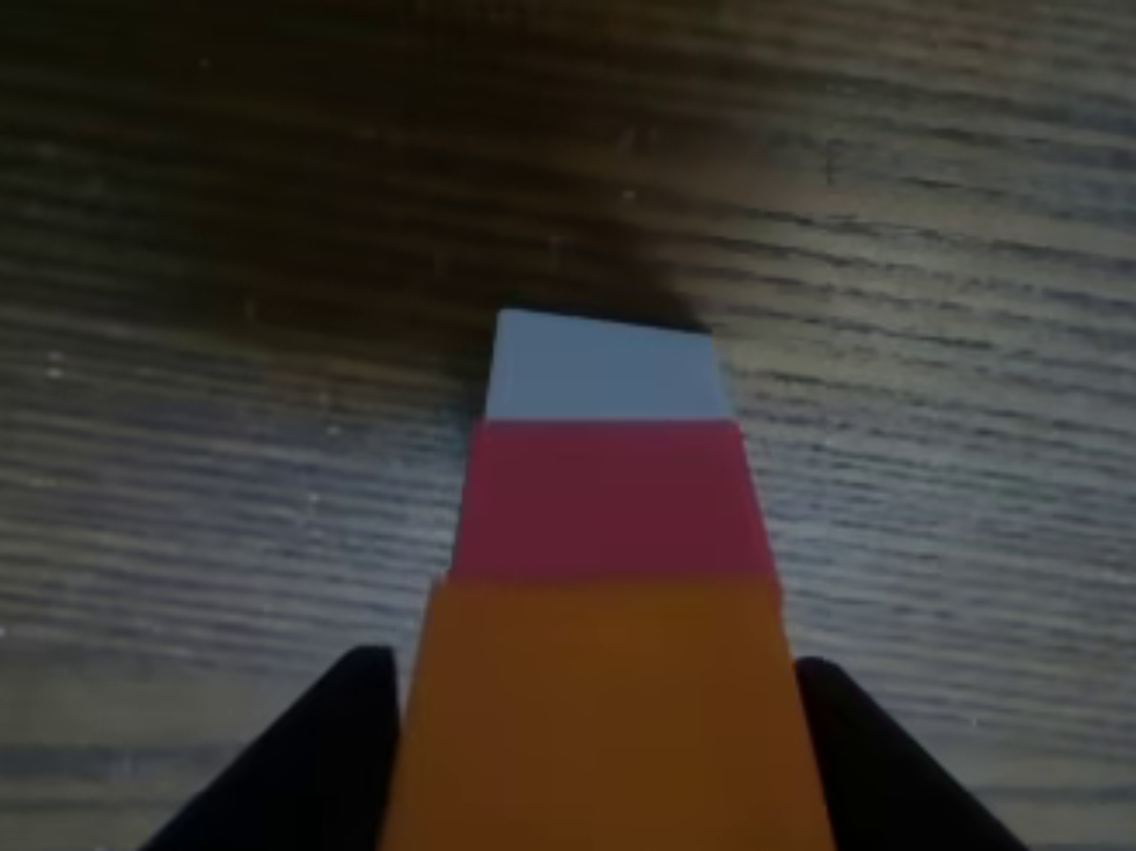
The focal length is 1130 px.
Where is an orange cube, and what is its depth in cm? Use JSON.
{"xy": [606, 772], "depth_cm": 6.8}
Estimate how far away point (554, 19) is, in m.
0.118
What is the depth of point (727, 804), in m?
0.066
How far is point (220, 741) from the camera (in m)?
0.156
